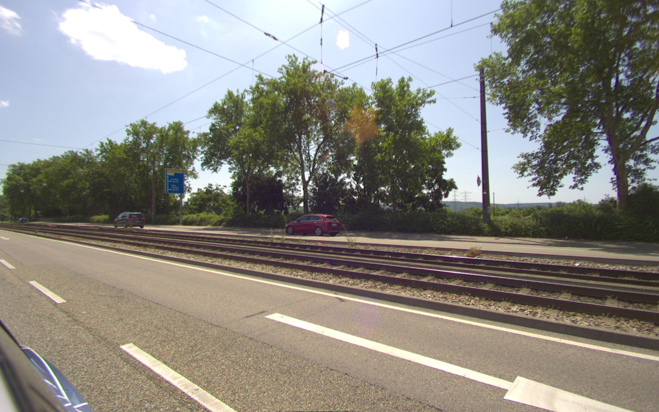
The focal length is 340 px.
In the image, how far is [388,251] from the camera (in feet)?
43.9

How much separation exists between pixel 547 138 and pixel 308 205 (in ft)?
69.0

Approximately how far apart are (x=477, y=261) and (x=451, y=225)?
1471 centimetres

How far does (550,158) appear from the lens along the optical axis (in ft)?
73.4

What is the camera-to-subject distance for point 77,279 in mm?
7918

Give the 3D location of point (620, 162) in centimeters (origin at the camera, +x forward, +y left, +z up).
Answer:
(1986, -1713, 236)

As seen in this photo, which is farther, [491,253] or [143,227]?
[143,227]

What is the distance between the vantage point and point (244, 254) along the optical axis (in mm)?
12859

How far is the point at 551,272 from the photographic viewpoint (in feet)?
26.2

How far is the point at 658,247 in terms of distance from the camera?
50.8 ft

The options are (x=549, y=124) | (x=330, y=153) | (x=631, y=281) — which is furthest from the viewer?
(x=330, y=153)

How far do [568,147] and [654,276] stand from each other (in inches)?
618

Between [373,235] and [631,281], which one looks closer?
[631,281]

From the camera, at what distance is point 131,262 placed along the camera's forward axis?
10.9 metres

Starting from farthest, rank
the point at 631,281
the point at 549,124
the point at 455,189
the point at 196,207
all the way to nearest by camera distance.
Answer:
the point at 196,207, the point at 455,189, the point at 549,124, the point at 631,281

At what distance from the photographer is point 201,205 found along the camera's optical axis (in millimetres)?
57936

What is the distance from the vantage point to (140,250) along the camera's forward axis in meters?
14.4

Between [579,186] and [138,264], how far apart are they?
2617 cm

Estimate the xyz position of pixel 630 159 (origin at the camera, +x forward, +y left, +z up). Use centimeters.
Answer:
(2143, -1913, 274)

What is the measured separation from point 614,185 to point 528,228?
675 cm

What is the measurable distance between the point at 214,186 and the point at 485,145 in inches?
1863

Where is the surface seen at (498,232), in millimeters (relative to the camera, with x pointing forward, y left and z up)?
(22510, -11429, -1743)
